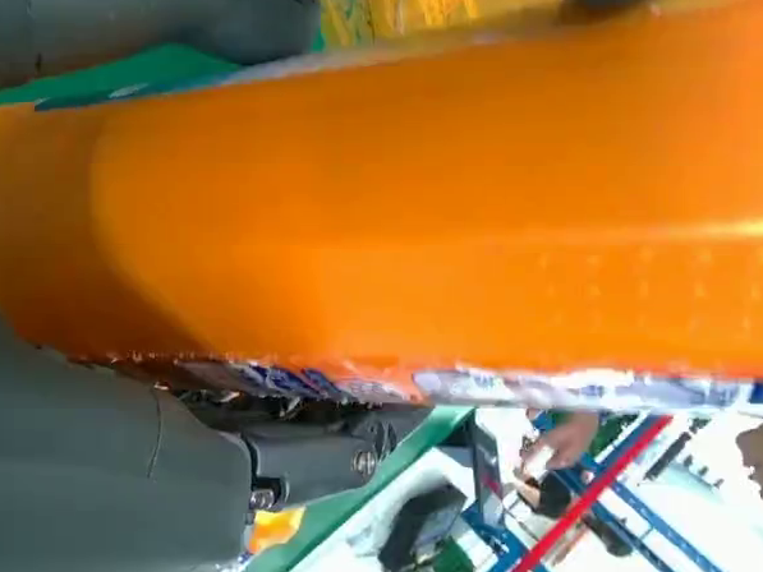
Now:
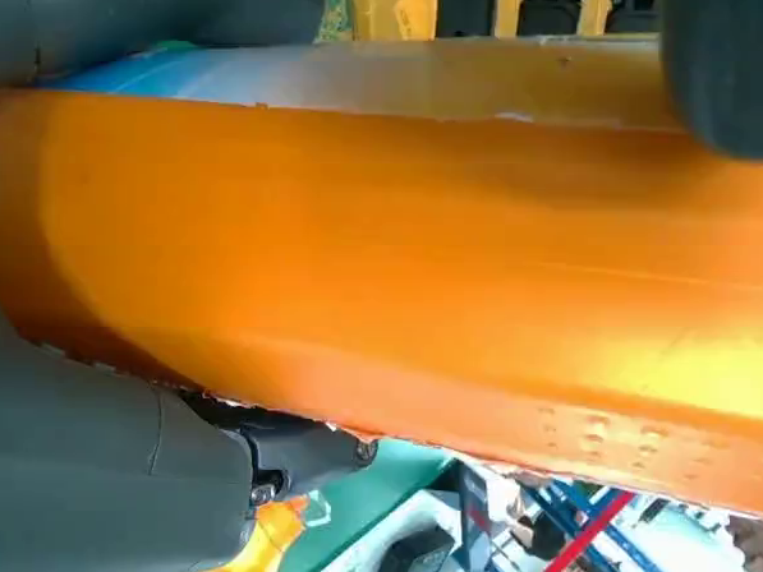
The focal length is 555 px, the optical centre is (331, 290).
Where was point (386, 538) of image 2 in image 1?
[400, 495]
